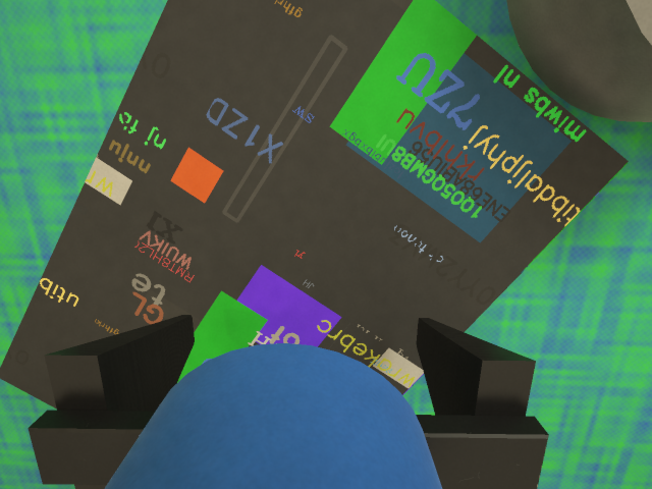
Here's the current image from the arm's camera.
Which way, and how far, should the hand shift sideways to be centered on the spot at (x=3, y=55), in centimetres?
11.6 centimetres left

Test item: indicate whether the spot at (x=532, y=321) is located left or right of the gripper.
right

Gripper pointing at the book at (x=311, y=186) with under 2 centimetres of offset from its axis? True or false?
false

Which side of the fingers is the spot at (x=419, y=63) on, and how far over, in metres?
0.036 metres right

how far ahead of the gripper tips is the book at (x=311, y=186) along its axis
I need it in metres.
roughly 0.012 metres

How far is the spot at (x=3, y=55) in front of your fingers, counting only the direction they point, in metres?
roughly 0.035 metres

